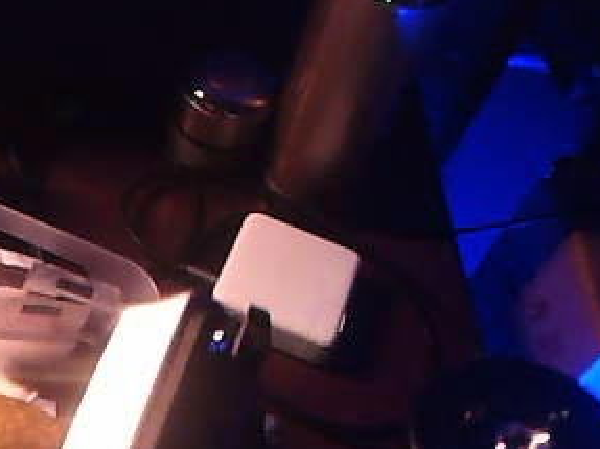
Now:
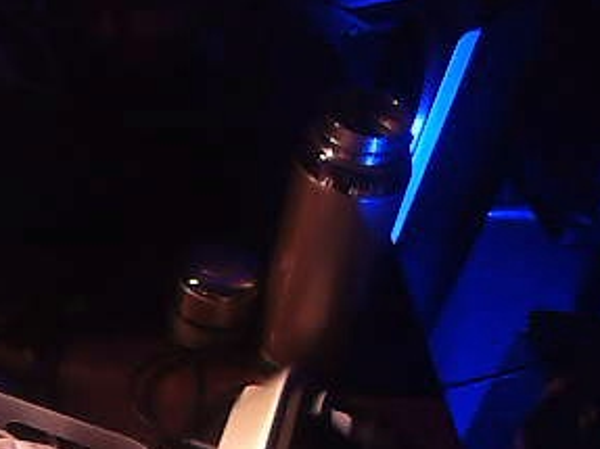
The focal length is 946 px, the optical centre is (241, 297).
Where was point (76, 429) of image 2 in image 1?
[65, 242]
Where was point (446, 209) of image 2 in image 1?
[471, 42]
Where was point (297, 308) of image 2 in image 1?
[312, 132]
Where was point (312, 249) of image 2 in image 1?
[336, 66]
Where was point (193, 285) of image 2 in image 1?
[198, 97]
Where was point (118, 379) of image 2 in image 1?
[110, 195]
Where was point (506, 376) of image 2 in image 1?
[521, 225]
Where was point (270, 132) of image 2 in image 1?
out of view
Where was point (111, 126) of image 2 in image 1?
out of view
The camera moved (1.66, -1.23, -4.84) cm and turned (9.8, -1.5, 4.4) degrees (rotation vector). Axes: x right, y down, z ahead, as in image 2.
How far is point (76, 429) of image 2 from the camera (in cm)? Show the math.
Same point in image 1: (65, 242)
Lens distortion: small
Corrected for the turn = (65, 242) rotated by (-9.8, 1.5, -4.4) degrees = (92, 417)
Parallax in x = 92 − 76 = 16 px
Pixels from centre = 92 − 241 = -149 px
Depth = (focal length × move right − pixels from centre × move ahead) / parallax = (946 × 1.66 − (-149) × (-4.84)) / 16 = (1570.36 − 721.16) / 16 = 849.2 / 16 = 53.1 cm
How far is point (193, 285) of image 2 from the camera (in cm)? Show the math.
Same point in image 1: (198, 97)
Lens distortion: small
Corrected for the turn = (198, 97) rotated by (-9.8, 1.5, -4.4) degrees = (215, 264)
Parallax in x = 215 − 193 = 22 px
Pixels from centre = 215 − 241 = -26 px
Depth = (focal length × move right − pixels from centre × move ahead) / parallax = (946 × 1.66 − (-26) × (-4.84)) / 22 = (1570.36 − 125.84) / 22 = 1444.52 / 22 = 65.7 cm
